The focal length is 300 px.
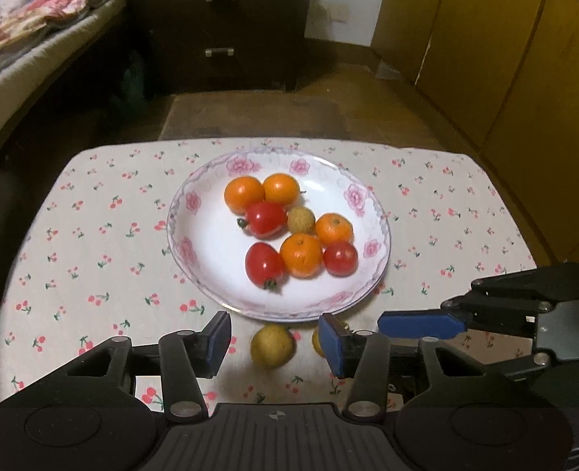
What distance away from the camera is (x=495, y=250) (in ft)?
0.985

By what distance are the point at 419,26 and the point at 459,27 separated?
0.728 ft

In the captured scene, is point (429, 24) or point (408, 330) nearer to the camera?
point (408, 330)

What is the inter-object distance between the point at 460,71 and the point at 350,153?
0.763 m

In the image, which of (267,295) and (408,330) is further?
(267,295)

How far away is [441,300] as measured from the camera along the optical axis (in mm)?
254

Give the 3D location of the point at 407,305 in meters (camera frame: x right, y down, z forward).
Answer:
(0.104, 0.060, 0.247)

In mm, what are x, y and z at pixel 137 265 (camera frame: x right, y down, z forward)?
(-129, 25, 235)

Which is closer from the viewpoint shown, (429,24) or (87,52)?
(87,52)

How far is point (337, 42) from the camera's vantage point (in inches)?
48.05

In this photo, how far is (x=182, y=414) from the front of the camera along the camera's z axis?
5.4cm

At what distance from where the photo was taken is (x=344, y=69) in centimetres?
125.9

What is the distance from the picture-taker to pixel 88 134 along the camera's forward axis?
0.487 m

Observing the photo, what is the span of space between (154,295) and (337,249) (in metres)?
0.149

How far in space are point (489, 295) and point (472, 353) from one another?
0.107 metres

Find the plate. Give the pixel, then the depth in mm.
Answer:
(196,255), 230 mm

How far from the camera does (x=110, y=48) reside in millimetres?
556

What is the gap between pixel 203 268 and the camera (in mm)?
224
